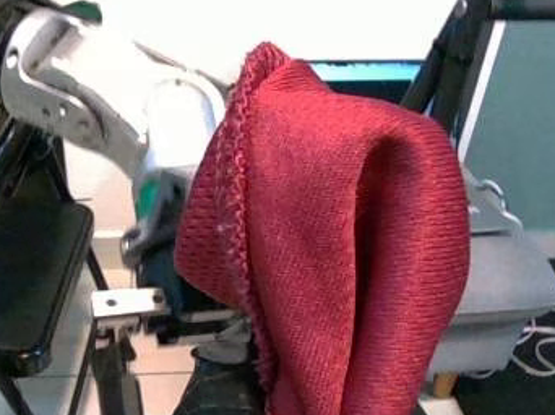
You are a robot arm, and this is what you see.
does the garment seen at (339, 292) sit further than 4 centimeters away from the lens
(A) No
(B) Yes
B
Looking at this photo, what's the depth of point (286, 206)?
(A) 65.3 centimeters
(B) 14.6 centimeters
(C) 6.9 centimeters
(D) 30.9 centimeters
C
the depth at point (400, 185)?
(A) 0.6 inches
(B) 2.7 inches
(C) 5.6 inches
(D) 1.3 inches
B
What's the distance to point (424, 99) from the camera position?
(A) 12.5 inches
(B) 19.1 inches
B
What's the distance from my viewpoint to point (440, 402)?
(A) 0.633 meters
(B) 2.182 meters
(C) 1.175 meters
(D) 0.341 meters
C
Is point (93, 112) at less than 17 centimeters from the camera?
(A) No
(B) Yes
A
